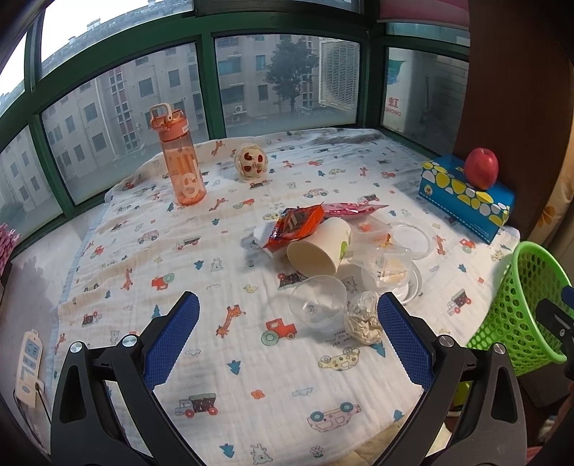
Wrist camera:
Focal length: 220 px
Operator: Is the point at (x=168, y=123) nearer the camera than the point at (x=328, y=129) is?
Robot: yes
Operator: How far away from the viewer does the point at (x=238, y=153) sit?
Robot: ~19.6in
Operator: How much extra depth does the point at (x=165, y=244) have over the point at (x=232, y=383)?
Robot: ~6.8in
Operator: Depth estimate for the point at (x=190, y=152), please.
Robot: ~16.2in
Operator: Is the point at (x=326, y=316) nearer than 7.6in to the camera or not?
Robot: no
